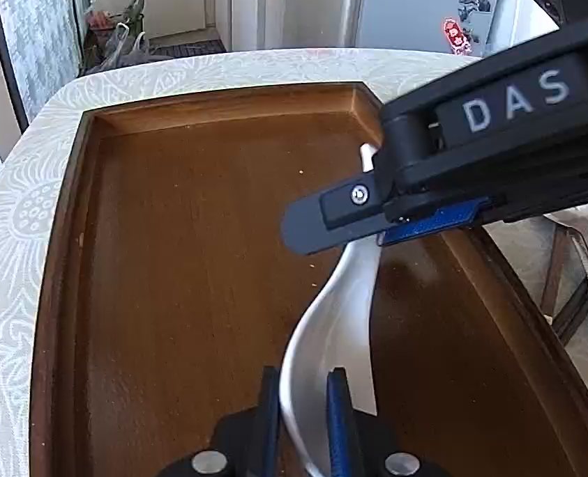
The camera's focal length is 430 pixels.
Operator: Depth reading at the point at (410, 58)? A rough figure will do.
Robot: 389 mm
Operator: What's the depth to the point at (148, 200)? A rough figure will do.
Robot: 197 mm
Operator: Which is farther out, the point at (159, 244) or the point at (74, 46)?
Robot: the point at (74, 46)
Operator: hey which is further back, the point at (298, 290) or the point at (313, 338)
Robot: the point at (298, 290)
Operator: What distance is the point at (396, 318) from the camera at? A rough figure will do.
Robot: 157 mm
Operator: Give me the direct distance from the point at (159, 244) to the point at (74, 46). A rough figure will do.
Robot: 1532 mm
